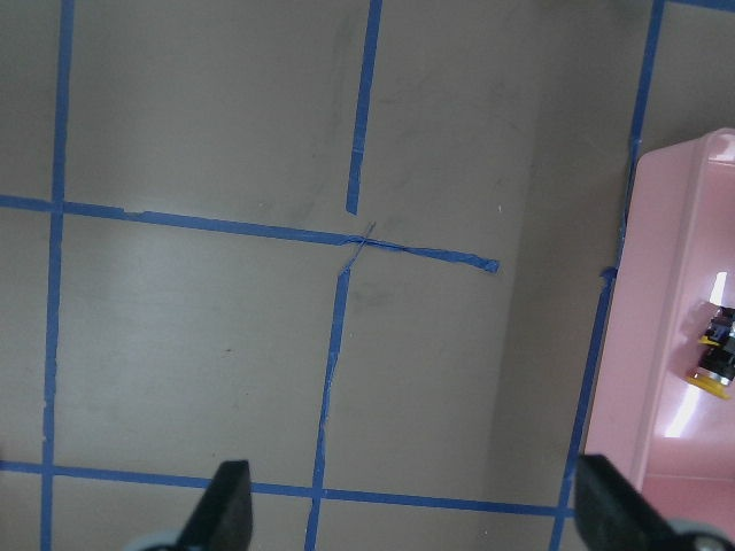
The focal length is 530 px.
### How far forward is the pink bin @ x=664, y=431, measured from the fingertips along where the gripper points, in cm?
33.5cm

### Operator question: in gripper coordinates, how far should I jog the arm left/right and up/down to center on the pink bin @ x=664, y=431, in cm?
26.8cm to the right; 12.2cm down

